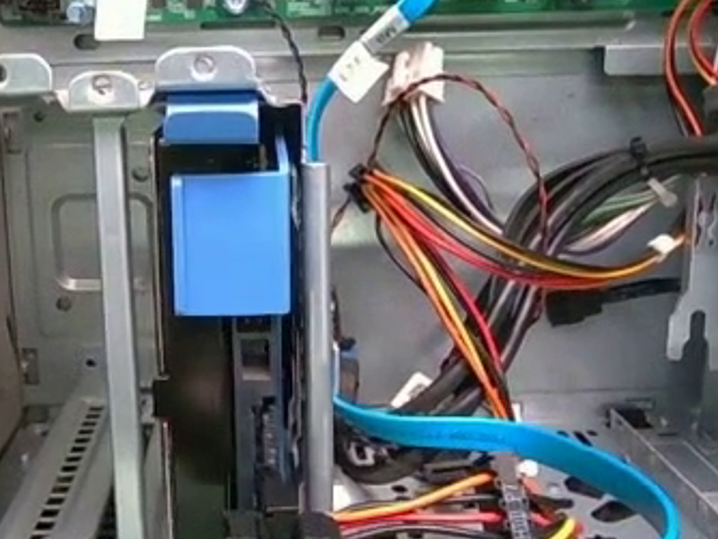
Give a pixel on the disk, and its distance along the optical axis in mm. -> (243, 340), 162 millimeters
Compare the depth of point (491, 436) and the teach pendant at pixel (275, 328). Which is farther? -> I don't see a teach pendant.
